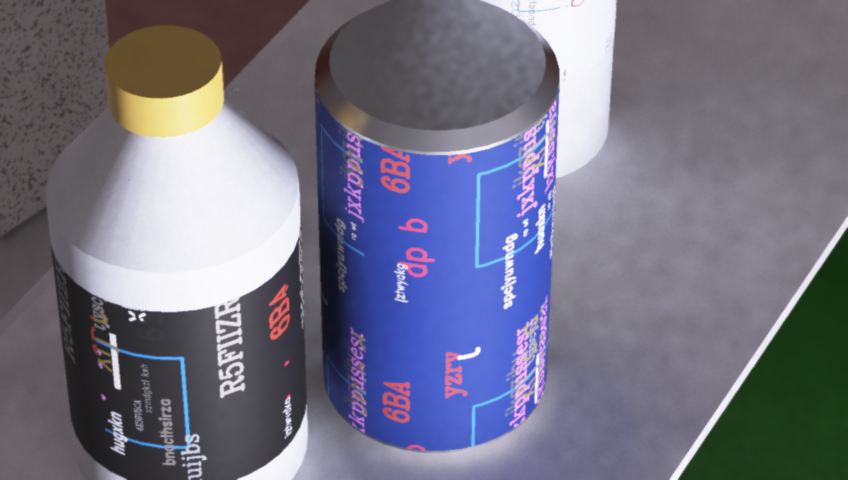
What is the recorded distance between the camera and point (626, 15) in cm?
97.4

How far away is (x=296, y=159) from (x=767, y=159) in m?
0.152

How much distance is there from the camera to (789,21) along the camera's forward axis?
97.2cm

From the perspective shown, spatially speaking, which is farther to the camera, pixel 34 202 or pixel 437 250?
pixel 34 202

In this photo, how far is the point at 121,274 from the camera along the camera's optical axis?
739mm

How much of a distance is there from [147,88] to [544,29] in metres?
0.182

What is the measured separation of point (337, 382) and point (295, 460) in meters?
0.026

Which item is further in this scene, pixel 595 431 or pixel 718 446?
pixel 718 446

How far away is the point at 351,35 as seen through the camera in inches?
30.29

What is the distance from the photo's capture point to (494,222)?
0.762 metres

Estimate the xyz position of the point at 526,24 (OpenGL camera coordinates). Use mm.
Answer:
(28, 59, -773)

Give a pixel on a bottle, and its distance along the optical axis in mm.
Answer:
(179, 276), 737 mm

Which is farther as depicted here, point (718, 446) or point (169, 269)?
point (718, 446)

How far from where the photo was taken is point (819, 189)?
90.8 centimetres

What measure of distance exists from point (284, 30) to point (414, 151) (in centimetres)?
23.6

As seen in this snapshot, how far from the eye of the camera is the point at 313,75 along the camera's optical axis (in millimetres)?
950

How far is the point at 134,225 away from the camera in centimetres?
73.5

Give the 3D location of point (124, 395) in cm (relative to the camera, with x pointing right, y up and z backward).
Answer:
(-8.1, -4.2, -77.0)
